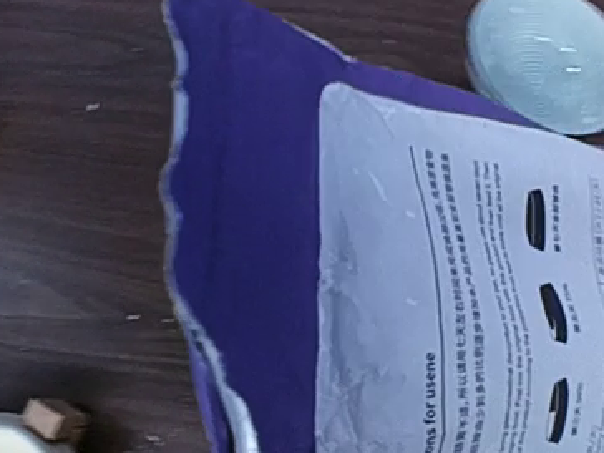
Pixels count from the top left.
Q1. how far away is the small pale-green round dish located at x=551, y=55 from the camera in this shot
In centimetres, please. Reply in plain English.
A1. The estimated depth of the small pale-green round dish located at x=551, y=55 from the camera is 34.1 cm.

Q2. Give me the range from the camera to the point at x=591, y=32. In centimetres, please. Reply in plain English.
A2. From the viewpoint of this photo, the point at x=591, y=32 is 32.5 cm away.

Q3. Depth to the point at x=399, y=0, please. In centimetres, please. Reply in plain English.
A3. From the lens, the point at x=399, y=0 is about 39.0 cm away.

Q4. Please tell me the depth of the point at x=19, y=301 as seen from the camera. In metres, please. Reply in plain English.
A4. The point at x=19, y=301 sits 0.332 m from the camera.

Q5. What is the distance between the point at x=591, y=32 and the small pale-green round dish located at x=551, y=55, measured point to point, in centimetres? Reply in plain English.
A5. Measured point to point, the point at x=591, y=32 and the small pale-green round dish located at x=551, y=55 are 3.3 cm apart.

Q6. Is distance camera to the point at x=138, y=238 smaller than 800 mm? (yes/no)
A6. yes

